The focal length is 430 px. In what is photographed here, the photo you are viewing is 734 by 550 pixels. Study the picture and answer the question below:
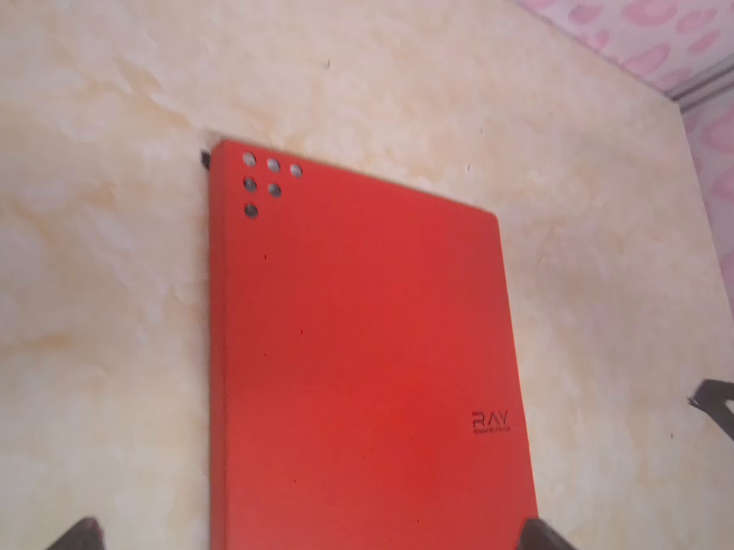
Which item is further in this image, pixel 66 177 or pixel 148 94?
pixel 148 94

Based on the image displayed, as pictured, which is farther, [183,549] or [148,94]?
[148,94]

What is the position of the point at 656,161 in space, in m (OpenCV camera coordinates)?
(0.360, -0.133, 0.612)

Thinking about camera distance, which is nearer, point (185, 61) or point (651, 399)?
point (185, 61)

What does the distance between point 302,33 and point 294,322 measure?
20.4 centimetres

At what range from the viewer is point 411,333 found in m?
0.286

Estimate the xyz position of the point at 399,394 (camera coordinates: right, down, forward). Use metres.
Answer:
(0.018, 0.069, 0.267)

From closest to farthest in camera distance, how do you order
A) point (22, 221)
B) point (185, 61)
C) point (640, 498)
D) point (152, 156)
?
point (22, 221) < point (152, 156) < point (185, 61) < point (640, 498)

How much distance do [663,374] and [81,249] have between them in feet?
1.766

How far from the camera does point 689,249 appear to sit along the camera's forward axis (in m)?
0.603

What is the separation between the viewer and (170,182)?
229mm

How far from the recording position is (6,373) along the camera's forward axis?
16.0cm

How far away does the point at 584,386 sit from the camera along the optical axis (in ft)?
1.310

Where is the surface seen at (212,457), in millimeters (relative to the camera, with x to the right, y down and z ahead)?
(-77, 85, 201)

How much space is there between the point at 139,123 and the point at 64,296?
0.326ft

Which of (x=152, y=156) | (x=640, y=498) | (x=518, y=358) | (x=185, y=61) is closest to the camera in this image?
(x=152, y=156)

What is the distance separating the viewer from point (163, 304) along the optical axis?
20.9 cm

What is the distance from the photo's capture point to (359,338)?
260 millimetres

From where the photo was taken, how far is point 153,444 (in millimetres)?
189

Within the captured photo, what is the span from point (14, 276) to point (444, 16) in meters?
0.405

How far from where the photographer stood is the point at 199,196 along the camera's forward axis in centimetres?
23.8

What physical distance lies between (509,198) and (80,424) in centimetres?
36.5

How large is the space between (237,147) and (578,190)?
1.236 feet
